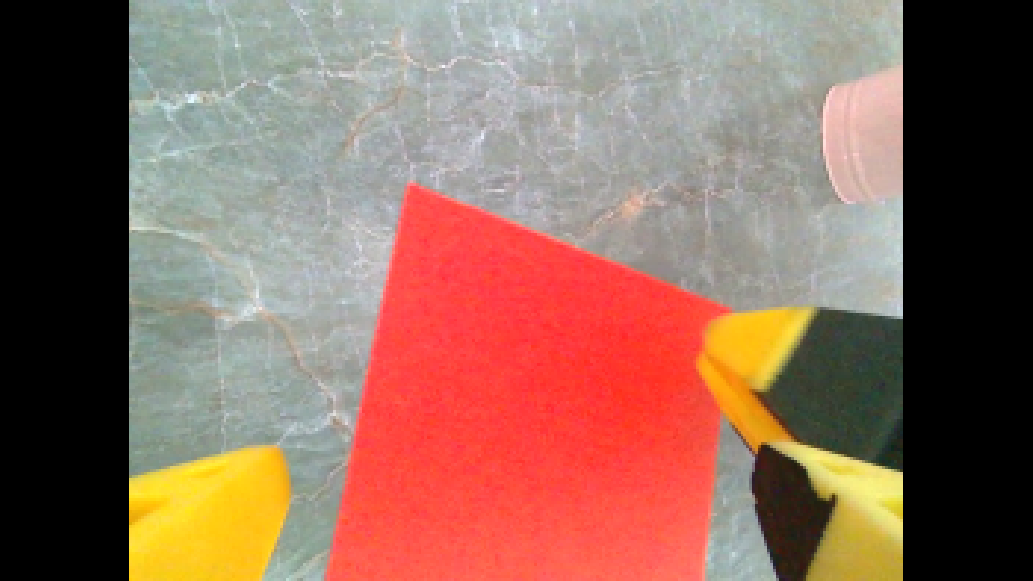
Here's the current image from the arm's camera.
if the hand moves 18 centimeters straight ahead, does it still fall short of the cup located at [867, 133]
yes
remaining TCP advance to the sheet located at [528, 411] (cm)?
7.0 centimeters
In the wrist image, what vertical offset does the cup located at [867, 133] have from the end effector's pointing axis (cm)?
2.9 centimeters up
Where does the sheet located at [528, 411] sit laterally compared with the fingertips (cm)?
0.5 centimeters to the right
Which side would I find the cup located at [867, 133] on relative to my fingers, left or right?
right
